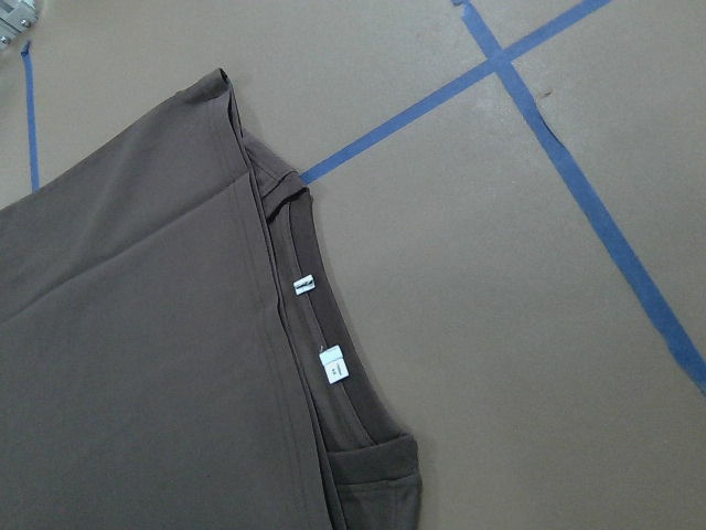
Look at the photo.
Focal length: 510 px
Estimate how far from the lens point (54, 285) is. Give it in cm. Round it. Maybe 42 cm.
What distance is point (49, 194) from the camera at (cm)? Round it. Close to 46 cm.
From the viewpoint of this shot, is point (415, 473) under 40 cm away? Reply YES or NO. YES.
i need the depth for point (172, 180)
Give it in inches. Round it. Point (172, 180) sits about 16 in away.
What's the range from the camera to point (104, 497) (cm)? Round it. Close to 34 cm.
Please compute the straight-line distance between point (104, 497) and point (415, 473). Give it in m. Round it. It's about 0.22 m.
